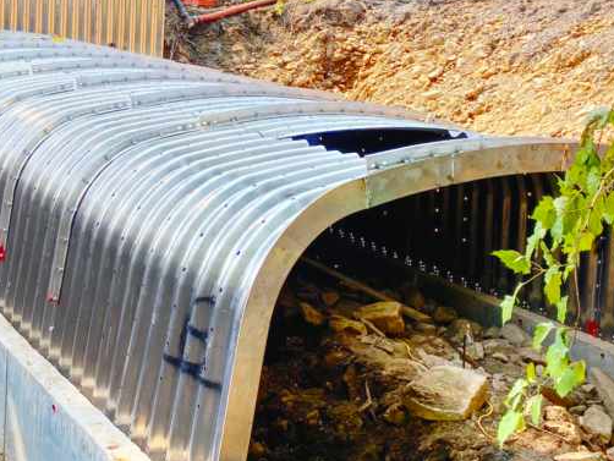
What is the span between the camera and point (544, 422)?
5.62 meters

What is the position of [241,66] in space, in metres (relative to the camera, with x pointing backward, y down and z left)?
(-18.25, -3.28, 1.31)

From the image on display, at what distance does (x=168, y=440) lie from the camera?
4.37 meters

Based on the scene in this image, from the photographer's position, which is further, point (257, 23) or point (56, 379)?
point (257, 23)

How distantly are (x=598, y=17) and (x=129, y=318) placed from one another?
38.8ft

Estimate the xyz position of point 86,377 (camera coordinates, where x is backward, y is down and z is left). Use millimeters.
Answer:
(-5068, 799, 1209)

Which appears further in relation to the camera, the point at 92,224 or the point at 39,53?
the point at 39,53

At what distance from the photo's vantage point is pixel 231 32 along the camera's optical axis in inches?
739

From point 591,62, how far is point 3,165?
9946mm

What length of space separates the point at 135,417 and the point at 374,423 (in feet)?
4.92

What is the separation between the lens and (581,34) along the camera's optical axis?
47.5 feet

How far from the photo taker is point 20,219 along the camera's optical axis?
6116 mm

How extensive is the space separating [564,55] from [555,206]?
41.5 ft

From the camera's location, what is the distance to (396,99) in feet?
52.8

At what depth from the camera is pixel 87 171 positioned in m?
5.62

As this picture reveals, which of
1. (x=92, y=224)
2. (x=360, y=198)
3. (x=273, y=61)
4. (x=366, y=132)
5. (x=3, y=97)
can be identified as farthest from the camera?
(x=273, y=61)

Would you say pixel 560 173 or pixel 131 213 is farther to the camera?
pixel 560 173

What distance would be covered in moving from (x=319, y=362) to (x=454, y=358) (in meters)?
1.01

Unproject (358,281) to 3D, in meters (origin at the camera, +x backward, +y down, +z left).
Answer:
(-7.77, 0.42, -0.43)

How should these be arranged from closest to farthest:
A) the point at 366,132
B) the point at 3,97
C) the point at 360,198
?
the point at 360,198 → the point at 366,132 → the point at 3,97

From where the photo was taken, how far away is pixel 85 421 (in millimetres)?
4725

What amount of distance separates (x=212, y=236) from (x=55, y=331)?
1477 mm

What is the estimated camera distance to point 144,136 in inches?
233
